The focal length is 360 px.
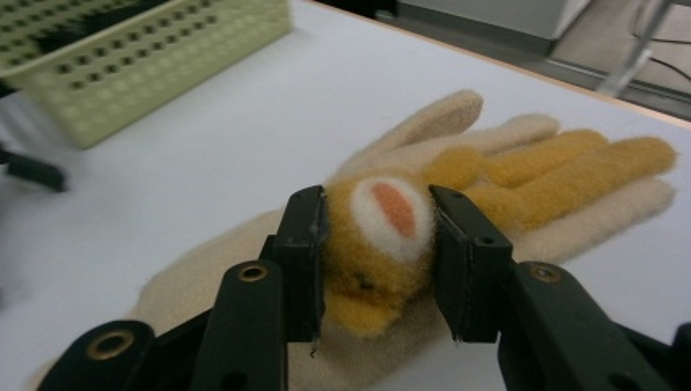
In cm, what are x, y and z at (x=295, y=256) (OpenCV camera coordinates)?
(-1.0, 1.3, 7.4)

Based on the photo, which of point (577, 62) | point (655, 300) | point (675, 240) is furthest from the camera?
point (577, 62)

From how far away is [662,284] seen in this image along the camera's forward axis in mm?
205

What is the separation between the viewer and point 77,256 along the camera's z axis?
0.247 metres

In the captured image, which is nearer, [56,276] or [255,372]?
[255,372]

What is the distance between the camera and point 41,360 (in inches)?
8.04

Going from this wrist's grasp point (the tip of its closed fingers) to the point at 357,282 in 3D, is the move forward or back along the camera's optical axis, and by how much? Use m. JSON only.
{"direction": "back", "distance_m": 0.026}

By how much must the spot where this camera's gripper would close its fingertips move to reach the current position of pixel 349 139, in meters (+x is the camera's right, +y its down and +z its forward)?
(-0.005, -0.053, 0.186)

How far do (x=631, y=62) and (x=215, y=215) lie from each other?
62.44 inches

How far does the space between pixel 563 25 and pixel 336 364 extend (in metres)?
1.667

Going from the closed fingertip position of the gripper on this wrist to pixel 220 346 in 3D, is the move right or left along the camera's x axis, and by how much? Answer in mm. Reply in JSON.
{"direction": "left", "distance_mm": 27}

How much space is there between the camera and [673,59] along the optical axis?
4.349 ft

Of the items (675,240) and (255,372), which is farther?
(675,240)

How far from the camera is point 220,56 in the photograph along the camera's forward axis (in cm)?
37.0

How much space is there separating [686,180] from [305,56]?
13.61 inches

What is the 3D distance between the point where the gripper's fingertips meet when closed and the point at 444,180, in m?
0.025

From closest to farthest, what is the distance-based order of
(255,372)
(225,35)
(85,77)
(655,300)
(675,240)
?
1. (255,372)
2. (655,300)
3. (675,240)
4. (85,77)
5. (225,35)

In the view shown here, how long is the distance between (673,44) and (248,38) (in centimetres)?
176.6

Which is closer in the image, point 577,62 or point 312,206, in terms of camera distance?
point 312,206

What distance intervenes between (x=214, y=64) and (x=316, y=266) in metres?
0.355

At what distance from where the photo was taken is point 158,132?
1.066 ft

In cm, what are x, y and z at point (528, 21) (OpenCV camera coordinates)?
(70.9, -66.8, 135.6)

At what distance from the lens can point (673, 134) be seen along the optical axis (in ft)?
0.898

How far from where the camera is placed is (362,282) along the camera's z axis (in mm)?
86

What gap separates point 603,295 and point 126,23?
0.396 m

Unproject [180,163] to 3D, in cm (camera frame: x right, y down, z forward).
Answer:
(-13.9, -2.6, 29.7)

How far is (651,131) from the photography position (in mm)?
278
